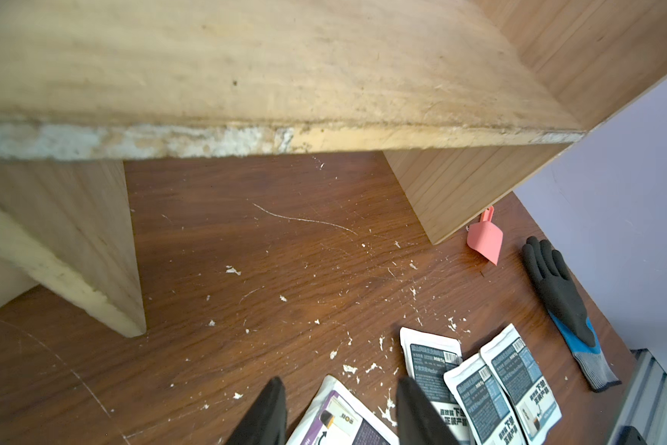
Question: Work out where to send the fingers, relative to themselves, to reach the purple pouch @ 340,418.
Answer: right 0.1 centimeters / down 16.9 centimeters / forward 8.4 centimeters

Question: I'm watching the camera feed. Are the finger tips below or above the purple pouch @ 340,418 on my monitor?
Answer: above

